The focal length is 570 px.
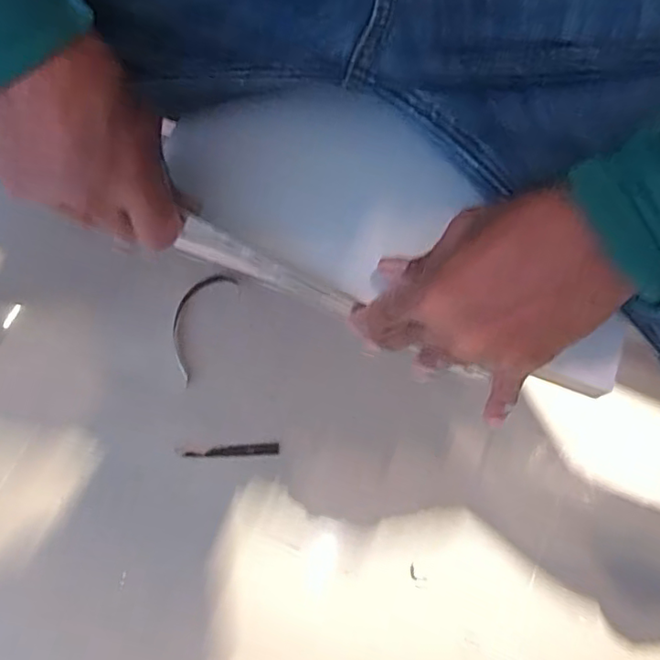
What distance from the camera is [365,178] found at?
38.3 centimetres

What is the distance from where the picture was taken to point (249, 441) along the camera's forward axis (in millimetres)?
673

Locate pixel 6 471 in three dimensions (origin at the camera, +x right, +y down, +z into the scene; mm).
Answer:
(-379, 166, 633)

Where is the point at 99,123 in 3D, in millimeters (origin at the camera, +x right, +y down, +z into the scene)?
(-117, -104, 284)

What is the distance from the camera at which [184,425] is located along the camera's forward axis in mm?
669

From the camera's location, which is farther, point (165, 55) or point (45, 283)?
point (45, 283)

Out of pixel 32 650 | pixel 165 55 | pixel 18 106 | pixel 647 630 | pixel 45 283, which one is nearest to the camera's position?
pixel 18 106

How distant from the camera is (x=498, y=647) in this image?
61.1 cm

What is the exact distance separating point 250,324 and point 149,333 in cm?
12.8

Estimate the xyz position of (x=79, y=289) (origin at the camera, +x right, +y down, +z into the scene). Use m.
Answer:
(-0.326, -0.052, 0.716)

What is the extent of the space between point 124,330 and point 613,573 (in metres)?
0.637

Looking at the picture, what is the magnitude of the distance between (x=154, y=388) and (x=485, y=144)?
490 mm

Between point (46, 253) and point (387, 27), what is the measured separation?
58.3cm

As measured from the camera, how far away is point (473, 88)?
330mm

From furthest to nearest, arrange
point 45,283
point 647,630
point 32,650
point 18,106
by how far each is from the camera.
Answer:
point 45,283 > point 647,630 > point 32,650 > point 18,106

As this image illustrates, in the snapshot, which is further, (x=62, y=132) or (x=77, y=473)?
(x=77, y=473)

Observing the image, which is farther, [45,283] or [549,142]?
[45,283]

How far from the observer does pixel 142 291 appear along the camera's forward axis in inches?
28.35

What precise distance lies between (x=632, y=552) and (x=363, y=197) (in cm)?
54.3

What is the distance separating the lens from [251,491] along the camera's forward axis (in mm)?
654

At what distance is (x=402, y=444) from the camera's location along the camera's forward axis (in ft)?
2.241

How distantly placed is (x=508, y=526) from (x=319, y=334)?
31.4 cm

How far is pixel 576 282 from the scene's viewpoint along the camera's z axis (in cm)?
27.2
